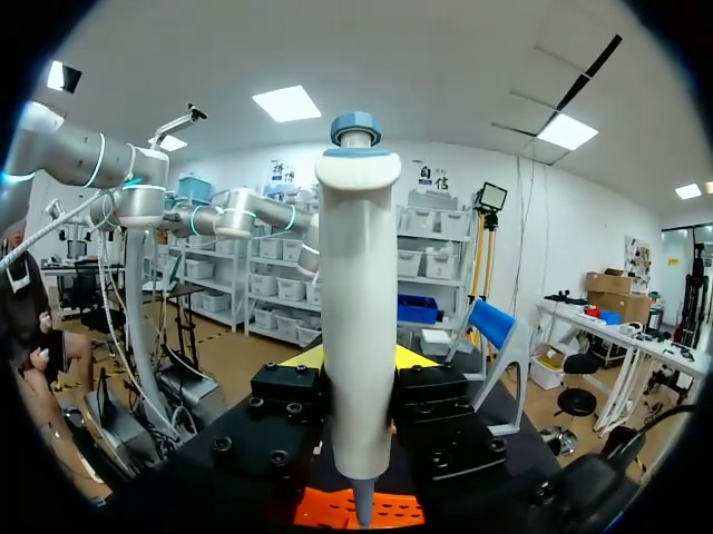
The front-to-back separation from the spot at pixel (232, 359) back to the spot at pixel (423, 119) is 29 centimetres.
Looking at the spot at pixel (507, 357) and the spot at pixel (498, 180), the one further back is the spot at pixel (498, 180).
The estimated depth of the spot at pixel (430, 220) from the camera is 215 centimetres.
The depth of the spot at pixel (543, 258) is 234 centimetres.
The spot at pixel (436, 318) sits 217 centimetres from the camera.
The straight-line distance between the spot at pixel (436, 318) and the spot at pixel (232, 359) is 203 centimetres.
